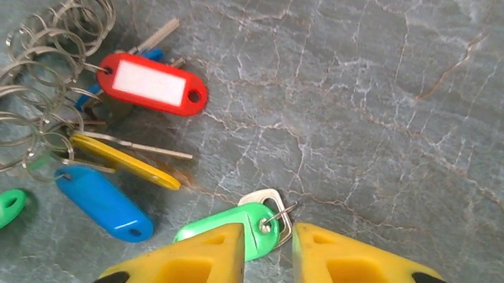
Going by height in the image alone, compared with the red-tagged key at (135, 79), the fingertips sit lower.
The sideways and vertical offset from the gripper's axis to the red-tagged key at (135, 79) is 6.1 centimetres to the left and 2.3 centimetres up.
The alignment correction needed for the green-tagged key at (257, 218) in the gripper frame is 0.5 centimetres to the left and 2.5 centimetres down.
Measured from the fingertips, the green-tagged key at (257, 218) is 4.3 centimetres away.
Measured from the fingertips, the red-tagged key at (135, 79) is 9.7 centimetres away.
